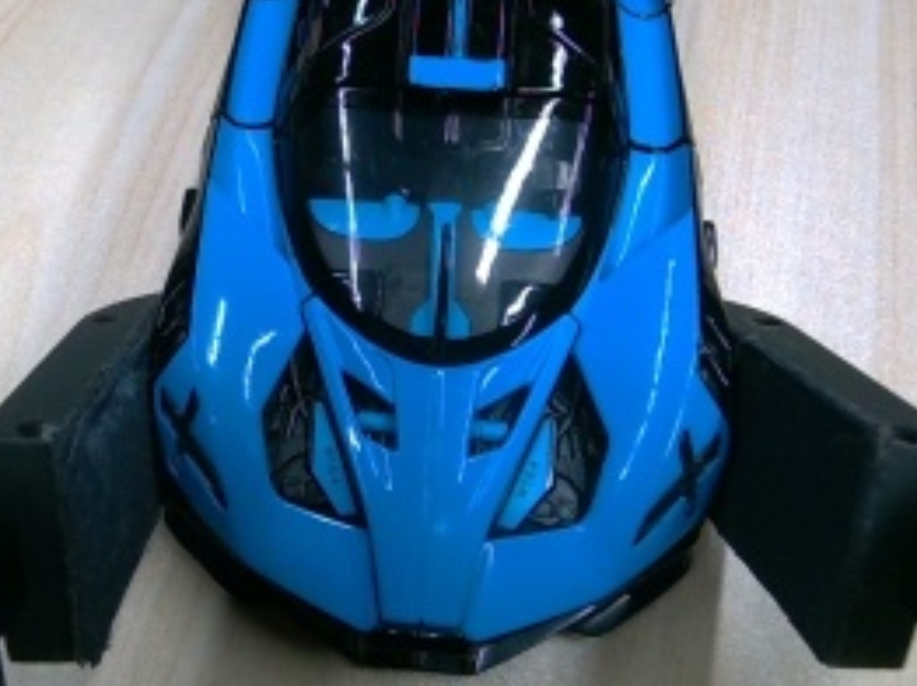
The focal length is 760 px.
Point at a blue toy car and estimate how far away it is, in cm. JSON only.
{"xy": [442, 341], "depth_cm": 7.7}
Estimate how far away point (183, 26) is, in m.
0.141
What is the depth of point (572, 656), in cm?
9.6
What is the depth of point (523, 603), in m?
0.072
